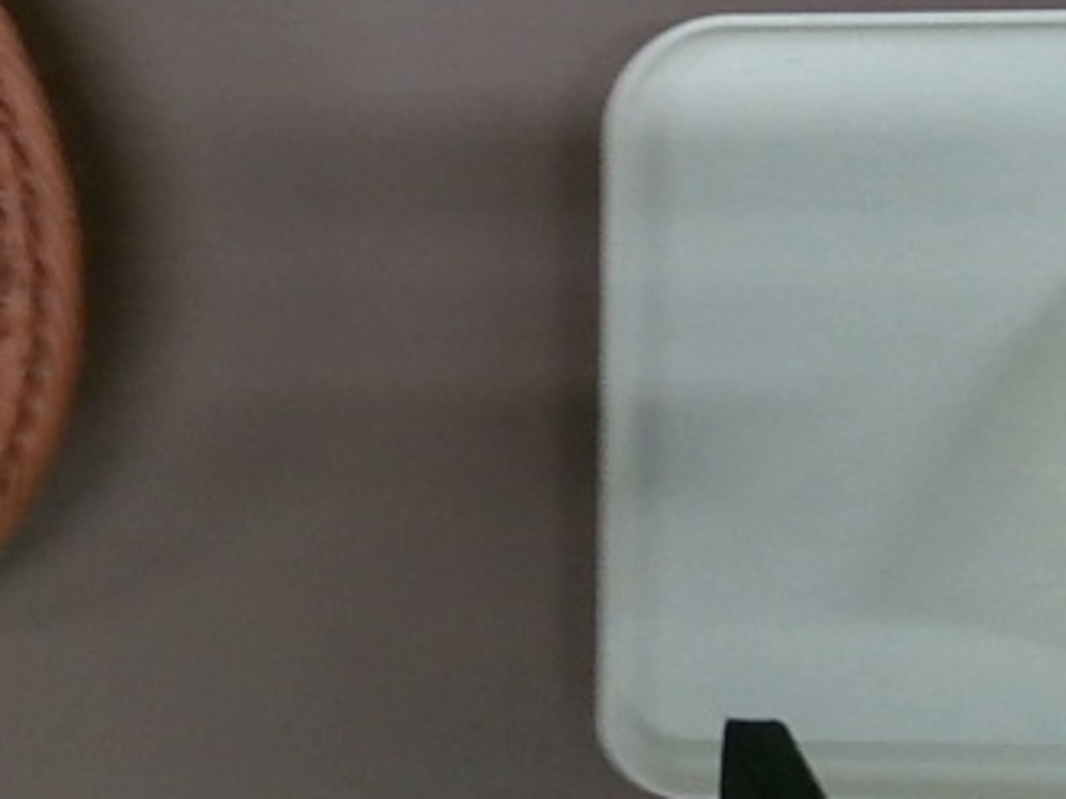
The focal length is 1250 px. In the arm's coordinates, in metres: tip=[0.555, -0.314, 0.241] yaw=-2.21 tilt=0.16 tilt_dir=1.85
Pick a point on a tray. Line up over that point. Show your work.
Tray: at (832, 381)
Where the gripper would land: (485, 281)
Offset right in the picture ≈ 0.109 m
Offset up in the picture ≈ -0.031 m
Picture right, in the arm's axes = (cos(yaw), sin(yaw)) = (cos(-2.21), sin(-2.21)) = (-0.597, -0.803)
Picture up, in the arm's axes = (-sin(yaw), cos(yaw)) = (0.803, -0.597)
Move = offset right × picture right + offset up × picture up = 0.109 × (-0.597, -0.803) + (-0.031) × (0.803, -0.597) = (-0.090, -0.069) m
Goal = tip + move = (0.555, -0.314) + (-0.090, -0.069) = (0.465, -0.383) m
Distance to move = √((-0.090)² + (-0.069)²) = 0.113 m
Lined up already (within 0.02 m)? 0.113 ≥ 0.02, so no
